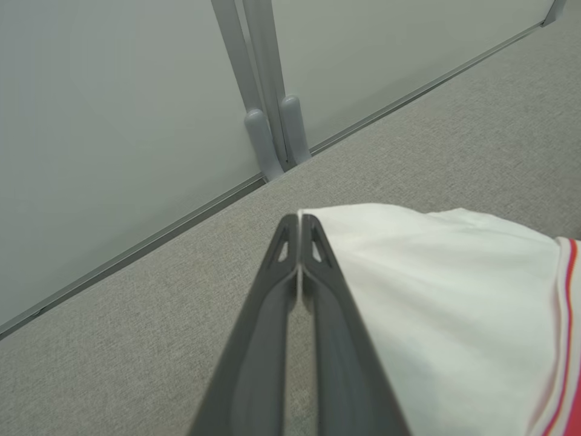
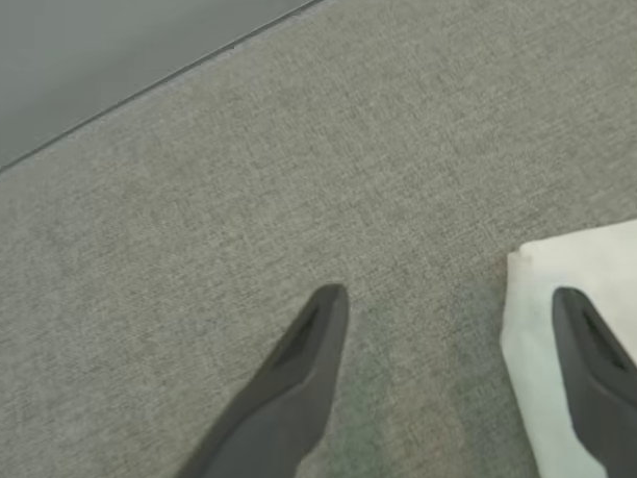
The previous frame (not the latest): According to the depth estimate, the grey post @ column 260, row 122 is 539 mm from the camera.
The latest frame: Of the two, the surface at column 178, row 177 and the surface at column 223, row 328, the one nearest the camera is the surface at column 223, row 328.
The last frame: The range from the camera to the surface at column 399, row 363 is 126 mm.
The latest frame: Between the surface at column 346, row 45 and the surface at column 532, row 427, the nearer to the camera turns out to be the surface at column 532, row 427.
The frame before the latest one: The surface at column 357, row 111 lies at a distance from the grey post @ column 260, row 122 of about 243 mm.
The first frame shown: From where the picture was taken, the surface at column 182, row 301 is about 229 mm away.
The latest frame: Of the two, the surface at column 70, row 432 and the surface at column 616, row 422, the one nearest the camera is the surface at column 616, row 422.
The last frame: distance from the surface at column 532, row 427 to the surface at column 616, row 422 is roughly 46 mm
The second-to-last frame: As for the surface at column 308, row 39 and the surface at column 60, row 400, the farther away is the surface at column 308, row 39.
